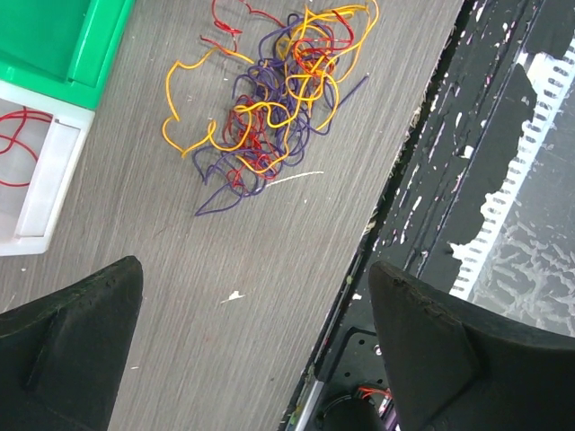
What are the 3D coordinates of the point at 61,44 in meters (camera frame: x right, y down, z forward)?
(-0.173, -0.131, 0.284)

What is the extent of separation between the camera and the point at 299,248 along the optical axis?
14.79 inches

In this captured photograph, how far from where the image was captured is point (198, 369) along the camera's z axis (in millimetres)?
385

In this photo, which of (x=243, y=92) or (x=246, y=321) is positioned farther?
(x=246, y=321)

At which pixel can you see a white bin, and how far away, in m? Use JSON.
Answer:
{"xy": [51, 180], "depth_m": 0.274}

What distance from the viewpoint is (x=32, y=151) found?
29.8 cm

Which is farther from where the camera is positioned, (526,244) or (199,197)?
(526,244)

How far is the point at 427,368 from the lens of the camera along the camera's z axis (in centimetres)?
9.9

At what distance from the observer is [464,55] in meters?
0.364

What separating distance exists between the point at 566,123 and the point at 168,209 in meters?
0.395

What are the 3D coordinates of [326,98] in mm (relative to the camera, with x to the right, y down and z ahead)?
(34, -103, 344)

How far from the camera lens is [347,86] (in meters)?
0.346

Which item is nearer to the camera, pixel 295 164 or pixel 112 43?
pixel 112 43

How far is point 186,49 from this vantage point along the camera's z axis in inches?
12.16

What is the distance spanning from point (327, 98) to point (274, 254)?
150mm

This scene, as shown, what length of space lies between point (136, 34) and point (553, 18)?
0.371 metres

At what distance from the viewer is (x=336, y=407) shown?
40.9 centimetres

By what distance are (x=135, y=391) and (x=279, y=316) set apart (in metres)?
0.163
